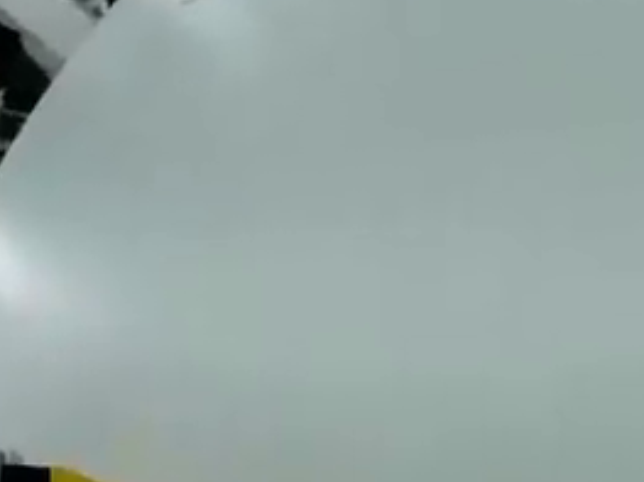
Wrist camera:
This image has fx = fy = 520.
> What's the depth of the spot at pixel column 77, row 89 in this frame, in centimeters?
69.4
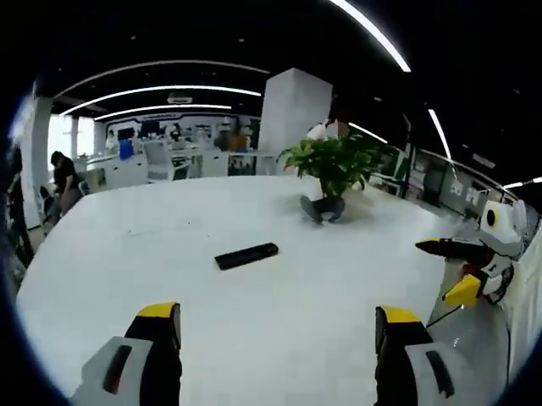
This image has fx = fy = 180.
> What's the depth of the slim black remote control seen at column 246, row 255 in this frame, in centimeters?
38.6
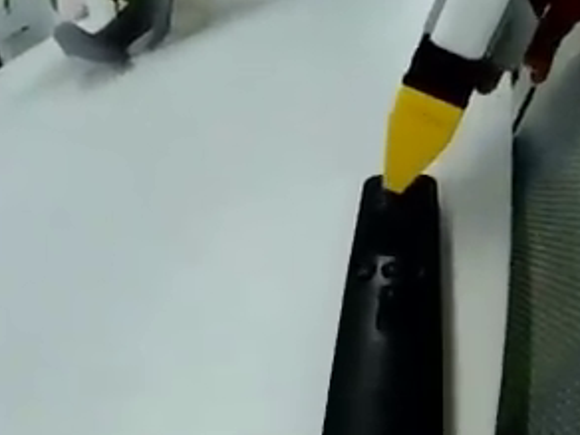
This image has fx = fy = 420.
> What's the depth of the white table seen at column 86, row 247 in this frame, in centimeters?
22.4
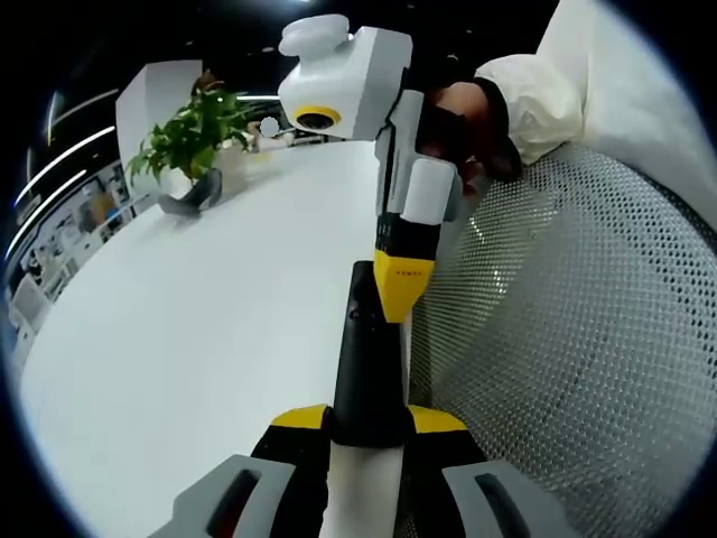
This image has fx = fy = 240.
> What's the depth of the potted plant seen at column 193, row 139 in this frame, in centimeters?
35.1
